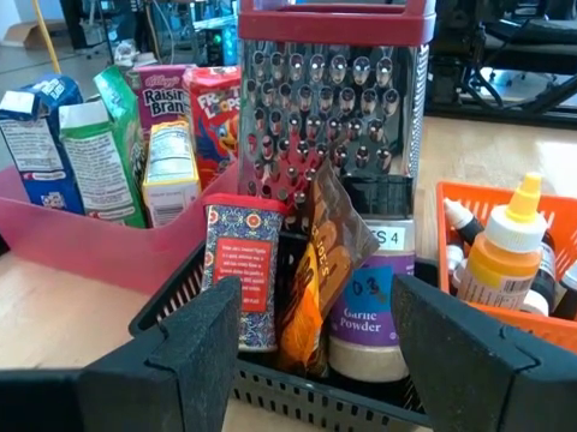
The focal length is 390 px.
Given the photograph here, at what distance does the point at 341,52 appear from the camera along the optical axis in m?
0.217

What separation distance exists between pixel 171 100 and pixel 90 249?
205 mm

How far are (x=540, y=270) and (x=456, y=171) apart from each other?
241 millimetres

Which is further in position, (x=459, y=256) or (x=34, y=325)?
(x=459, y=256)

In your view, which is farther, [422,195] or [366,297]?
[422,195]

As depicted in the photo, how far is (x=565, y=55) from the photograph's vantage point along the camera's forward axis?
901 millimetres

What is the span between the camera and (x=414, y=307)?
0.296 ft

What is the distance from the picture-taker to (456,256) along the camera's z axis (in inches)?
12.07

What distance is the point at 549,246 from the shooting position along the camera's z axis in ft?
0.971

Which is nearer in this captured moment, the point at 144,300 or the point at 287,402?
the point at 287,402

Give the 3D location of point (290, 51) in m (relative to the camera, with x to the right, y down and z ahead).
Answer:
(0.001, -0.095, 0.223)

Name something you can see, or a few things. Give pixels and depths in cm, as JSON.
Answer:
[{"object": "pink tray", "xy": [72, 228], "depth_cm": 27.2}, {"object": "dark packet", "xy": [329, 276], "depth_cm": 16.7}]

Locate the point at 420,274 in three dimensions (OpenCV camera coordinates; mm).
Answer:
(82, 36, 244)

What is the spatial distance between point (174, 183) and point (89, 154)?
0.059 meters

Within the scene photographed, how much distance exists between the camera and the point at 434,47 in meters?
0.627

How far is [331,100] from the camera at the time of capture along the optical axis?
23.0 cm

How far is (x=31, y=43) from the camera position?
530.3 cm

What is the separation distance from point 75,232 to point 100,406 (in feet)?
0.888
